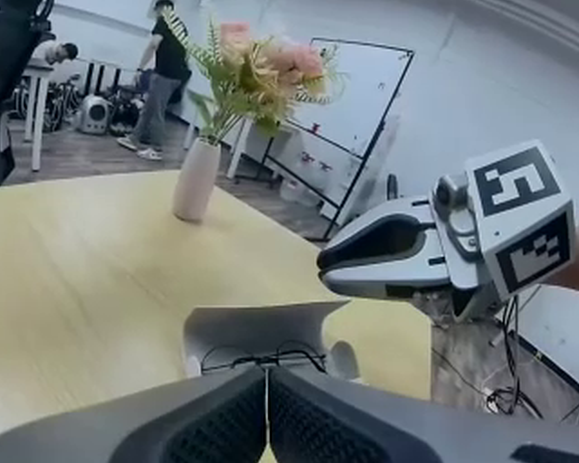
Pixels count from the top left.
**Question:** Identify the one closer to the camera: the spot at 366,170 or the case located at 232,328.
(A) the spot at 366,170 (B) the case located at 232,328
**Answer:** (B) the case located at 232,328

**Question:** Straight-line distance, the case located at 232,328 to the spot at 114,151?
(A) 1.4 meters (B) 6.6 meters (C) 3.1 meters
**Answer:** (C) 3.1 meters

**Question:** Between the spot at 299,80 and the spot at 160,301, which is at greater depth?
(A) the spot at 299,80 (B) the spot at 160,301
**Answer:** (A) the spot at 299,80

